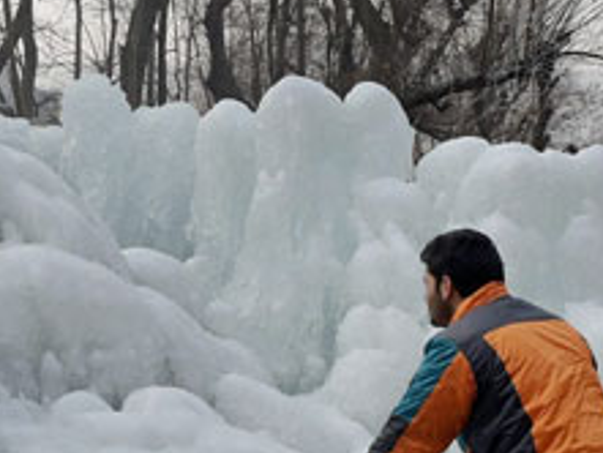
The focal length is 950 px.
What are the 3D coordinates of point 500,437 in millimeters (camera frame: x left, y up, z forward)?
(-480, -516, 2323)

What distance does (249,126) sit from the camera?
6039mm

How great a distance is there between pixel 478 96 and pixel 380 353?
8956mm

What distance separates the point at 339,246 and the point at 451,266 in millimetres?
3369

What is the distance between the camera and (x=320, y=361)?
562 cm

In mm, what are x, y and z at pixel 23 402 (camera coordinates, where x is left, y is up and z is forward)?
(1027, -645, 3383)

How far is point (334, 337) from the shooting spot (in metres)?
5.80

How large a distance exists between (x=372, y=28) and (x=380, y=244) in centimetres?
672

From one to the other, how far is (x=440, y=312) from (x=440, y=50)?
1161 centimetres

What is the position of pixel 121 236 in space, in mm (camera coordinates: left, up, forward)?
(1189, -65, 6218)

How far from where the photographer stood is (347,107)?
609cm

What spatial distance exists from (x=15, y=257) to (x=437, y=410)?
2187 mm

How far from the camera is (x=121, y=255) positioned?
4.99 m

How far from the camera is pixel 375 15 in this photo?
12.1 m

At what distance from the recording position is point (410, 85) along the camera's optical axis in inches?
528

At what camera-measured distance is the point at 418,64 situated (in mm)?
15808

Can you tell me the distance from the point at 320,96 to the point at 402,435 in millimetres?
3785

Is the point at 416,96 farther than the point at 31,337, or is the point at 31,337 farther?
the point at 416,96

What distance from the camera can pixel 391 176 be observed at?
20.3 feet
